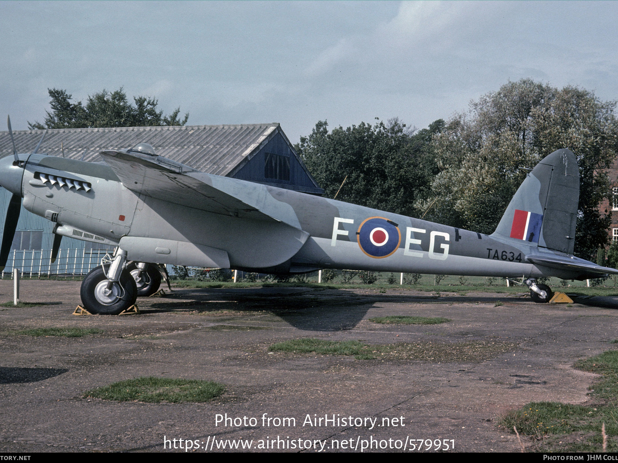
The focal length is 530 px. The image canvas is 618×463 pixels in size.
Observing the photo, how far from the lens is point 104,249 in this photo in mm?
27636

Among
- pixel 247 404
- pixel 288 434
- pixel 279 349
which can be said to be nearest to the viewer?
pixel 288 434

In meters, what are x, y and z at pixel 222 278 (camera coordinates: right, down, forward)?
(-4.23, 2.30, 25.75)

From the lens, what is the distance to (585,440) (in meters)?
4.15

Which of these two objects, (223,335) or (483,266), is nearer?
(223,335)

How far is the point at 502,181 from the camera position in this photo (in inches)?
1331

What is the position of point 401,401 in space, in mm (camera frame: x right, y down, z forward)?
(941, 1732, 5378)

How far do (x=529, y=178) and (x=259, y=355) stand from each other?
1065 cm

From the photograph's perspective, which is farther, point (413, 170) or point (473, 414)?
point (413, 170)

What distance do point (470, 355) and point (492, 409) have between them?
9.45ft

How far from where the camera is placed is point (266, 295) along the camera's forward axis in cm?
1700

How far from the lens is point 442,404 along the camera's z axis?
5.23 metres

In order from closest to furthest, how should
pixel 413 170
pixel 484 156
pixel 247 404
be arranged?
pixel 247 404 < pixel 484 156 < pixel 413 170

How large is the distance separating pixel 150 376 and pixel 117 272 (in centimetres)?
598

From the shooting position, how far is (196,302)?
48.5 feet

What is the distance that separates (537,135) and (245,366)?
32.8m

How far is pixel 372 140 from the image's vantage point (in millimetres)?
47806

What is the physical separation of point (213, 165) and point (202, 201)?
1578 cm

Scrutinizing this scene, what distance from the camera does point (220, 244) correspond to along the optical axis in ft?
41.2

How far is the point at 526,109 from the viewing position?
3611 cm

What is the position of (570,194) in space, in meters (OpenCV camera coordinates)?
(7.48, -1.07, 15.05)

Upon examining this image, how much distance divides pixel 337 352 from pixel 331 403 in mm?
2646

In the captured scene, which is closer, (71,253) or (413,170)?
(71,253)
